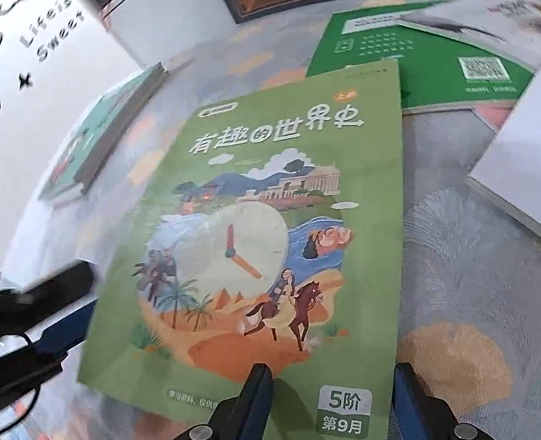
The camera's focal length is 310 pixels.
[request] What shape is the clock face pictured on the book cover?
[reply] The clock face is round.
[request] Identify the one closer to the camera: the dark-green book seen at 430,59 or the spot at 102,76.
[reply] dark-green book seen at 430,59
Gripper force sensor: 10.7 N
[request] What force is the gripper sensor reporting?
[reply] 10.7 N
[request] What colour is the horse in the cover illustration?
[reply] The horse is brown.
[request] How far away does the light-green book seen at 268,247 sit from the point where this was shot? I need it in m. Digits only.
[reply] 0.149
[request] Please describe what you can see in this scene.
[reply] An illustrated book with a Chinese title lies on a patterned surface, with other books and printed items around it. Dark gripper parts and a cable reach in from the left and bottom edges.
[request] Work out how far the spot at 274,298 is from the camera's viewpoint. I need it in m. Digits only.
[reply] 0.133
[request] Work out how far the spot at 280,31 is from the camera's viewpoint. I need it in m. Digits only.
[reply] 0.343
